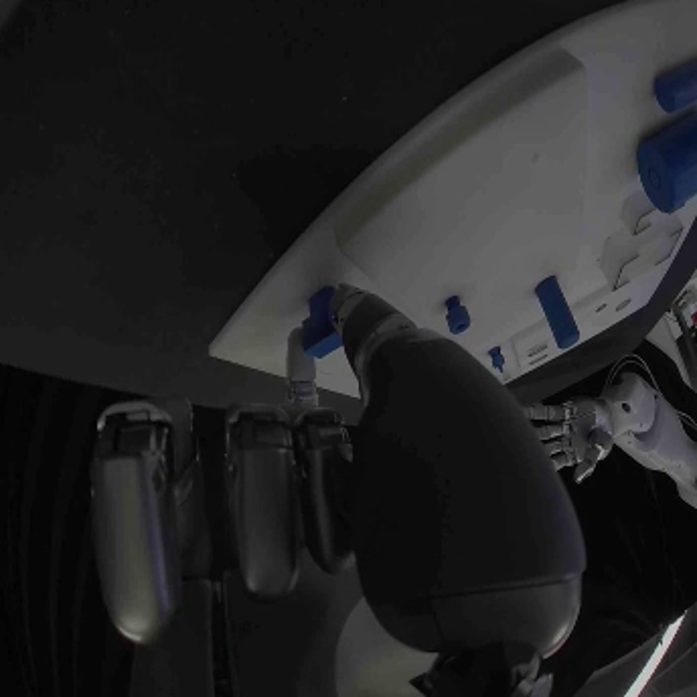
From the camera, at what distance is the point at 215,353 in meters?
0.17

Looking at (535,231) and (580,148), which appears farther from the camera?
(535,231)

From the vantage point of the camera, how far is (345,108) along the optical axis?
8.4 centimetres

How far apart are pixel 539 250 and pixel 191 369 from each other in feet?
0.80

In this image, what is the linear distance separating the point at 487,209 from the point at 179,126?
122 millimetres

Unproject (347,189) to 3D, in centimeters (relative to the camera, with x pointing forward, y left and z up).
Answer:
(10.7, 0.1, 5.3)

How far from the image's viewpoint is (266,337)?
0.17 meters

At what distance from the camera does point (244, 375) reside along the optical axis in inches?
8.53

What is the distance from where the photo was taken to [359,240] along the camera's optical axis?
0.10 meters

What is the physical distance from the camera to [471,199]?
0.10 metres

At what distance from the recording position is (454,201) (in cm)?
9.7

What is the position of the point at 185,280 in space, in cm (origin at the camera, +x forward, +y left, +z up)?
(12.8, 8.6, 3.0)

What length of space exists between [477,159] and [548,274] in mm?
103

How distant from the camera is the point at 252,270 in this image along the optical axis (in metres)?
0.14

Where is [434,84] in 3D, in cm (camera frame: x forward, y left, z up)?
(7.9, -3.0, 7.8)

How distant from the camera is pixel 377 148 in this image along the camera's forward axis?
9.8cm

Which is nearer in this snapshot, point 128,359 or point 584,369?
point 128,359

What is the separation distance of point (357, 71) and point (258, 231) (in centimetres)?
6.9

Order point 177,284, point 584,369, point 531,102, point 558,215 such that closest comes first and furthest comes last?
point 531,102 < point 558,215 < point 177,284 < point 584,369

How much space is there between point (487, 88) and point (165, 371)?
240 mm

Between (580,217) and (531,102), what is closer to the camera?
(531,102)

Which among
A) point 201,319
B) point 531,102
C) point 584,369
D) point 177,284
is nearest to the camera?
point 531,102

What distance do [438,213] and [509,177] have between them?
3.2 cm
